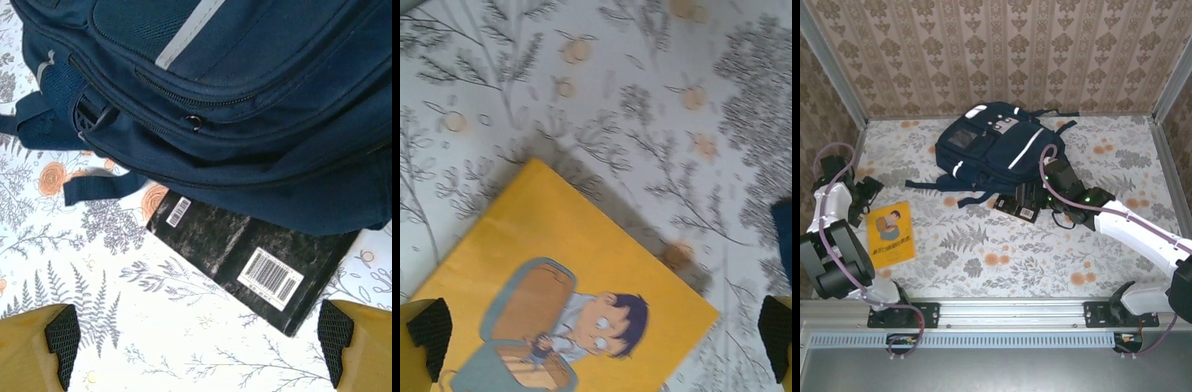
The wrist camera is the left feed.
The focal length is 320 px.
distance from camera to point [185, 219] (cm)?
Answer:
26.4cm
How far is the black book at pixel [257, 261] away from point [151, 132] (cm)?
Answer:
12.1cm
Which lies at a shorter distance from the camera: the black book at pixel [257, 261] or point [197, 139]?
Answer:
point [197, 139]
Quick sanity check: point [344, 271] more than 53cm out from the camera?
Answer:
no
Tell me if point [79, 193] is farther away than point [154, 160].
Answer:
yes
which is deeper point [151, 132] or point [179, 89]
Answer:
point [151, 132]
how far away is point [185, 219] from point [154, 160]
I need it in cm.
Answer:
6.8cm
